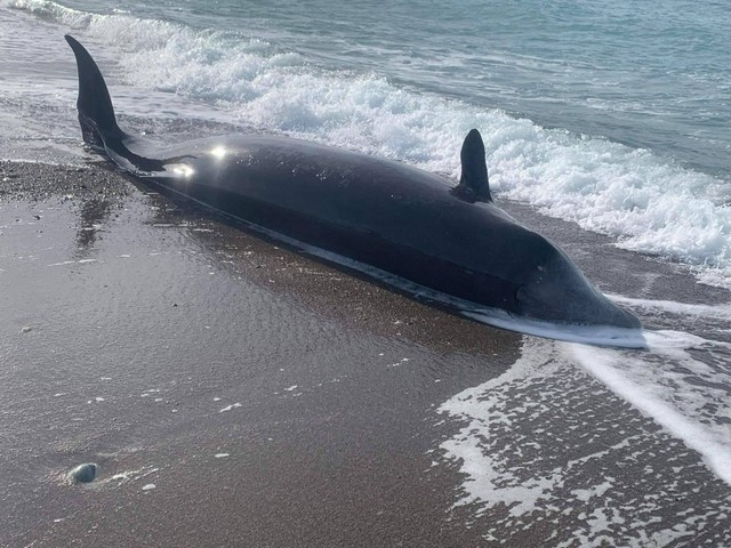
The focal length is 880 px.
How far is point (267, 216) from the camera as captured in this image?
23.5 feet

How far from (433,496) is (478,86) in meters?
12.6

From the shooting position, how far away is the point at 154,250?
6.52 meters

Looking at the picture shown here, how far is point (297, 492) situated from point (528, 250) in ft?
9.31

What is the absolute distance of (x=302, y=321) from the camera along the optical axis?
5559 mm

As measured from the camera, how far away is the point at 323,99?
12531 mm

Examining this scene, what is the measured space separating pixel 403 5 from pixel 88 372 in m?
24.2

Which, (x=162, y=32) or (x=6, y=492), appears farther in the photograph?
(x=162, y=32)

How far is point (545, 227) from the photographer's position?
25.8 feet

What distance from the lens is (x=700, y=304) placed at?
20.5ft

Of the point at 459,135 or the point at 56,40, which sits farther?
the point at 56,40

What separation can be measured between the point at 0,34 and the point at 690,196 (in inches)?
582

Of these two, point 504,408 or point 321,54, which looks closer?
point 504,408

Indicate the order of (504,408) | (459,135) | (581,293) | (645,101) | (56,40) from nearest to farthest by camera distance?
(504,408)
(581,293)
(459,135)
(645,101)
(56,40)

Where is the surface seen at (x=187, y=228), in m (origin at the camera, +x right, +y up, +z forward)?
(-1.42, 0.36, 7.08)

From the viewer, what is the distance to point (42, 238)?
6.54 metres

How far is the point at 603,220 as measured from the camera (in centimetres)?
807

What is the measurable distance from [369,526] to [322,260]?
10.7ft

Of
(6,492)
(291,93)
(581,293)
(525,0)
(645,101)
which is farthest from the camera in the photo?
(525,0)

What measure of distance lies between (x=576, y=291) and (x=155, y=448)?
3.01 meters

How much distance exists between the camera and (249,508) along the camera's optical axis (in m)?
3.61

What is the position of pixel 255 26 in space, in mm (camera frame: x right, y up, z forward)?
(-2783, 6244, 22297)

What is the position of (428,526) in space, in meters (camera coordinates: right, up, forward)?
(0.26, -1.02, 3.57)
